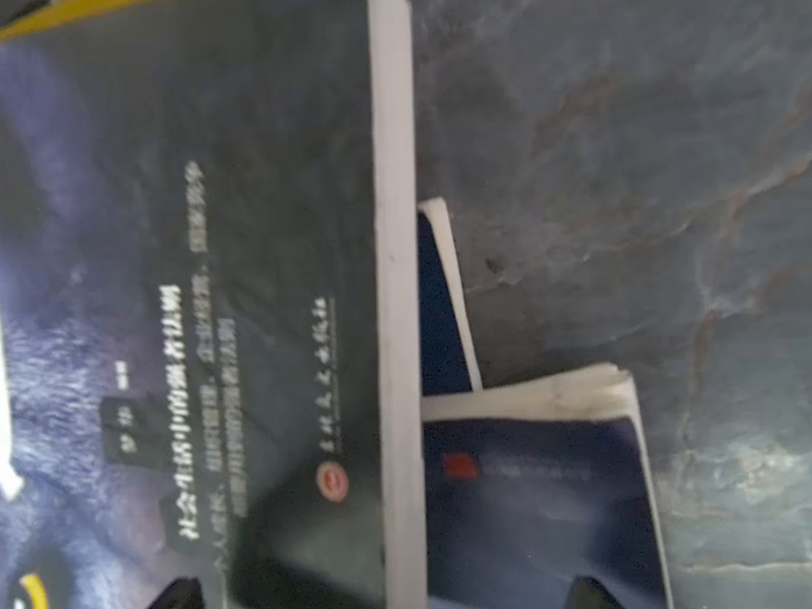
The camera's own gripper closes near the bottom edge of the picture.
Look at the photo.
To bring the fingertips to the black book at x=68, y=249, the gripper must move 2.5 inches to the left, 2.0 inches up and 1.6 inches forward.
